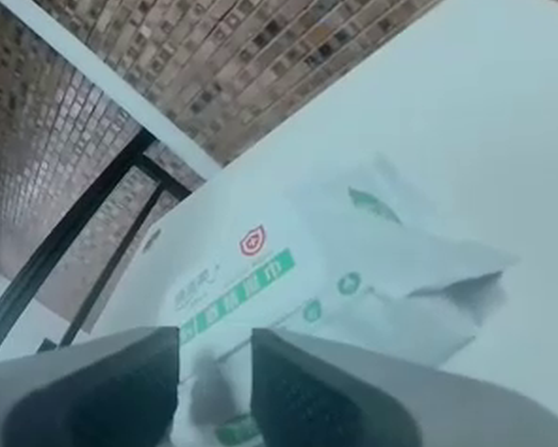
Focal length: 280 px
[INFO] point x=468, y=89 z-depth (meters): 0.209
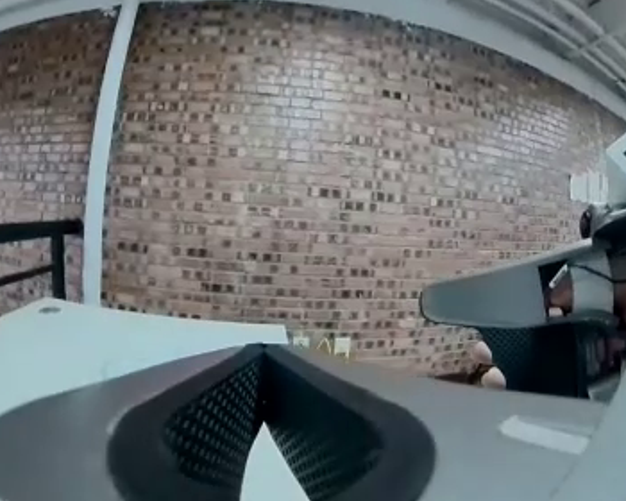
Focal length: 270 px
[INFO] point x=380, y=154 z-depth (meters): 1.490
